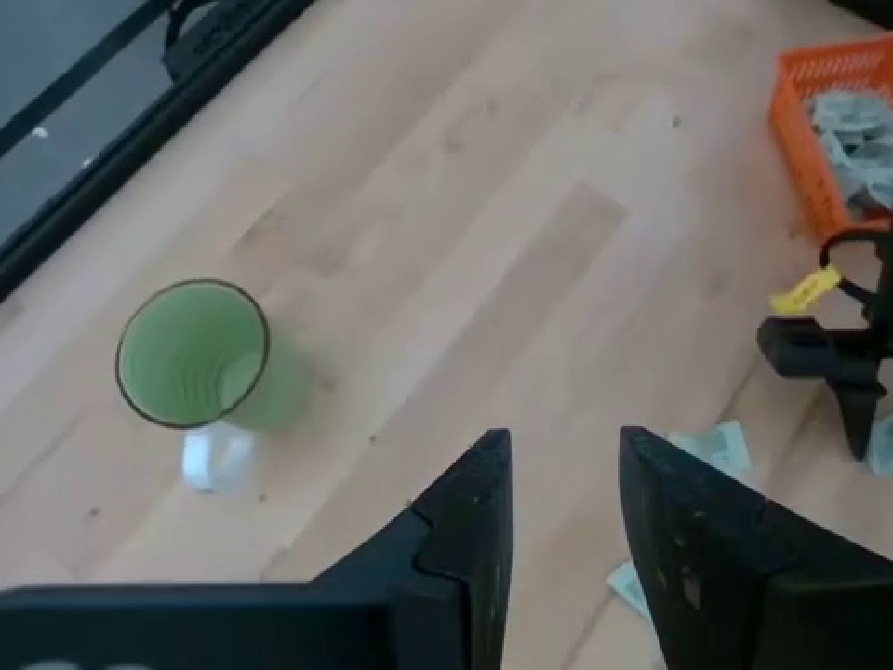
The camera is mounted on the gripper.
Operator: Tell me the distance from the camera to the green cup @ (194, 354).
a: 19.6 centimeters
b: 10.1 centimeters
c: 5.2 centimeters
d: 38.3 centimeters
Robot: d: 38.3 centimeters
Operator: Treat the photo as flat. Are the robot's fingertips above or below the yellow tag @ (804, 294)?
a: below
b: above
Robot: a: below
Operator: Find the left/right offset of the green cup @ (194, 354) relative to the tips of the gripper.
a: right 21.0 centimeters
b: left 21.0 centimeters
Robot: b: left 21.0 centimeters
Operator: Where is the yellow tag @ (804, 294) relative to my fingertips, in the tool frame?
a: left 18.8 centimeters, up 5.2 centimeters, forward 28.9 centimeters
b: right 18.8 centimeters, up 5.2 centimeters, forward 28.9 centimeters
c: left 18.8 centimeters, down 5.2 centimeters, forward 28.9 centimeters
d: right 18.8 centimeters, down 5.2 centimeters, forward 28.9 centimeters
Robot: d: right 18.8 centimeters, down 5.2 centimeters, forward 28.9 centimeters
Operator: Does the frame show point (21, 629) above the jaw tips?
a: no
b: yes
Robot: a: no
